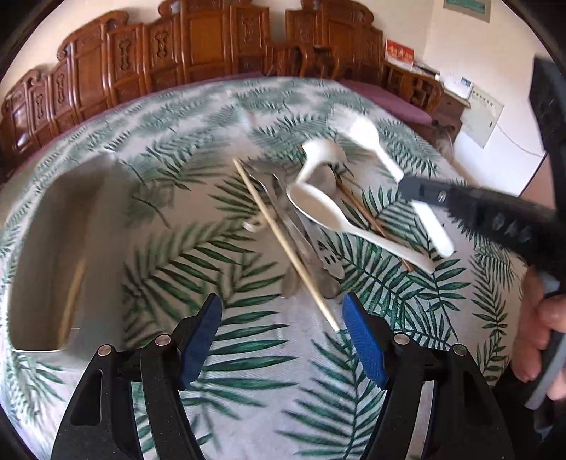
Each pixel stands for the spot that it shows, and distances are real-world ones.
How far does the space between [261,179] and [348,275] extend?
0.12 meters

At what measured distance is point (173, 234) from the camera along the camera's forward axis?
0.17 m

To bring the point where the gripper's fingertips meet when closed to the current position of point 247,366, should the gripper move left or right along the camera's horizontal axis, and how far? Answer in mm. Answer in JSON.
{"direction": "left", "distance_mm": 23}

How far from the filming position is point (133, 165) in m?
0.24

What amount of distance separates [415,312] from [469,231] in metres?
0.17

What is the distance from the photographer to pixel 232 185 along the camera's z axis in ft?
0.71

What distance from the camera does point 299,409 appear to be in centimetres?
10.6

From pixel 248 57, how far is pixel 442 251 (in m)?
1.28

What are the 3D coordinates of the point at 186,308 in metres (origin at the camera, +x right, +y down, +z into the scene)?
(-0.069, 0.048, 0.140)

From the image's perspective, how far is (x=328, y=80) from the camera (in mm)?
560

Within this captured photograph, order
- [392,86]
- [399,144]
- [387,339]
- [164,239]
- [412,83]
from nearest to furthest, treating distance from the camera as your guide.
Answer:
[387,339] < [164,239] < [399,144] < [412,83] < [392,86]

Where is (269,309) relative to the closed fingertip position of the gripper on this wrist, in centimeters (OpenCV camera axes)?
(-0.9, 1.3, 1.5)

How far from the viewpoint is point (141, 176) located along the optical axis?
221 millimetres

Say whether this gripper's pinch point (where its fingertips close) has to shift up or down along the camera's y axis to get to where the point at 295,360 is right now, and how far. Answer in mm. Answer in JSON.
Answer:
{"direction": "down", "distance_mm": 43}

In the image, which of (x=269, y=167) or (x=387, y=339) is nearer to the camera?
(x=387, y=339)

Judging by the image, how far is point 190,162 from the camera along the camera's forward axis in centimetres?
23.8

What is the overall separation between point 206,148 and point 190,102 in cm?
23.6

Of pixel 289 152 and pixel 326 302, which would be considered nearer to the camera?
pixel 326 302

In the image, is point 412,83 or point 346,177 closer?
point 346,177

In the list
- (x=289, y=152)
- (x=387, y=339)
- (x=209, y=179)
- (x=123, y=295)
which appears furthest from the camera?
(x=289, y=152)

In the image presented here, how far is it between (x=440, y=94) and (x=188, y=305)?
1358 mm

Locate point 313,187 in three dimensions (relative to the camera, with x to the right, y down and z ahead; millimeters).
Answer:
(28, -49, 195)

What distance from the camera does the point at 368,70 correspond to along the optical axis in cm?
104.0

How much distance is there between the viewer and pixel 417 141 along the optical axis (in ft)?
1.13

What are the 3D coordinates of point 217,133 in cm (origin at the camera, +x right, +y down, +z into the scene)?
(-9.6, -15.7, 28.1)

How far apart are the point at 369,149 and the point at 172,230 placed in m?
0.28

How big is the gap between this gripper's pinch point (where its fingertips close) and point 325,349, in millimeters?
48
